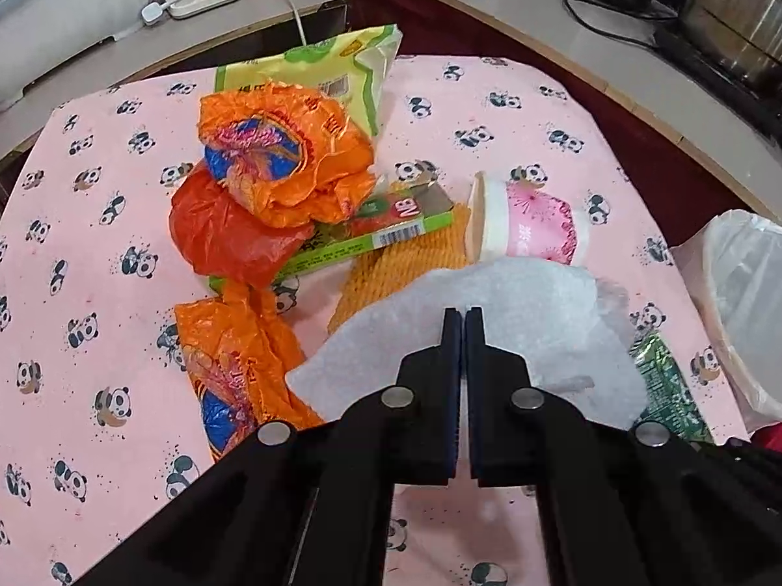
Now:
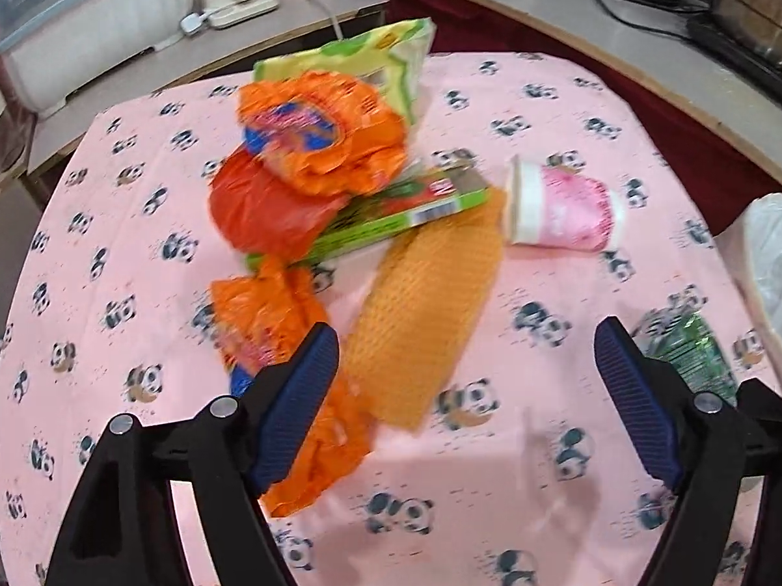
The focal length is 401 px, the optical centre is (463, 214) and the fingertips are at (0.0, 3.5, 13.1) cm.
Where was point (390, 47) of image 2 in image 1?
[355, 54]
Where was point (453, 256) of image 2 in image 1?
[417, 279]
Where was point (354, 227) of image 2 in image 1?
[318, 249]
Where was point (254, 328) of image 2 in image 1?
[221, 352]
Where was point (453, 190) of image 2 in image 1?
[418, 212]
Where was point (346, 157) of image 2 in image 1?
[313, 186]
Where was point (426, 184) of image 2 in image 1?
[390, 203]
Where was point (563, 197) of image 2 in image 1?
[529, 218]
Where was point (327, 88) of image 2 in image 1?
[291, 104]
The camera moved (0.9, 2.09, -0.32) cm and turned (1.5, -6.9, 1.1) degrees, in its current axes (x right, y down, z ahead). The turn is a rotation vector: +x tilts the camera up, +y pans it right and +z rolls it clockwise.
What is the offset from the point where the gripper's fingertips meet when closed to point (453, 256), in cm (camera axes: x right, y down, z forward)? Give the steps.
Match in image 1: (417, 279)
Lens distortion: small
Without the rotation = (417, 279) rotated by (-1.5, 6.9, -1.1) degrees = (467, 290)
Parallax in y = 290 - 256 = 34 px
Pixels from centre = 290 - 214 = 76 px
Depth = (focal length * move down - pixels from centre * move ahead) / parallax = (401 * 2.09 - 76 * (-0.32)) / 34 = (838.09 - (-24.32)) / 34 = 862.41 / 34 = 25.4 cm
Right of the camera = (x - centre x) * depth / focal length = (453 - 463) * 25.4 / 401 = -0.6 cm
Down from the camera = (y - centre y) * depth / focal length = (256 - 214) * 25.4 / 401 = 2.7 cm
From the fingertips = (right, down, depth) - fingertips = (-0.6, 2.7, 25.4) - (0.0, 3.5, 13.1) = (-0.6, -0.8, 12.3) cm
Between the fingers? no
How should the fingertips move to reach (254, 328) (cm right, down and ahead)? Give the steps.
Match in image 1: (221, 352)
Lens distortion: too large to triangulate
Estimated depth: about 21.1 cm
Right of the camera: about -12.6 cm
Down from the camera: about 6.8 cm
From the fingertips = (right, down, depth) - fingertips = (-12.6, 6.8, 21.1) - (0.0, 3.5, 13.1) = (-12.6, 3.3, 8.0) cm
Between the fingers? no
